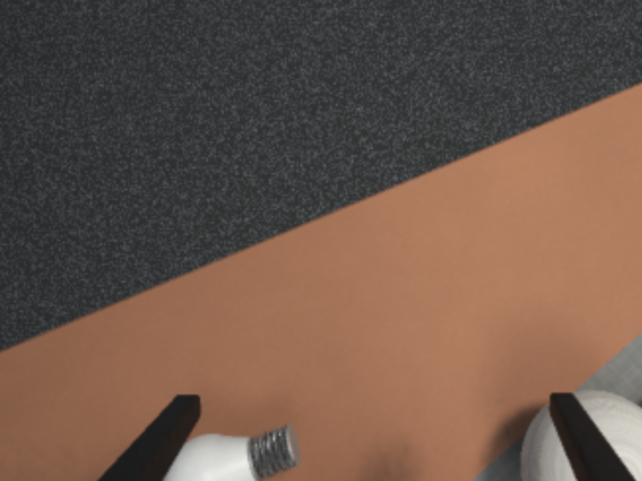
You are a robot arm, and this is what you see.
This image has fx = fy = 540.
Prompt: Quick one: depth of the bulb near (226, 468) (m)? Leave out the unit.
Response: 0.23

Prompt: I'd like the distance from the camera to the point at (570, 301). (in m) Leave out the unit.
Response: 0.25

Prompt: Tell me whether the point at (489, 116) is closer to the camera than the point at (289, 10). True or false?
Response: True.

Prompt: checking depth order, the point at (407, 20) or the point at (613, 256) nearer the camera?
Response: point at (613, 256)

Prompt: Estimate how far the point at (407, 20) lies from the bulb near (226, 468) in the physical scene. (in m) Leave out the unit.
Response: 1.42

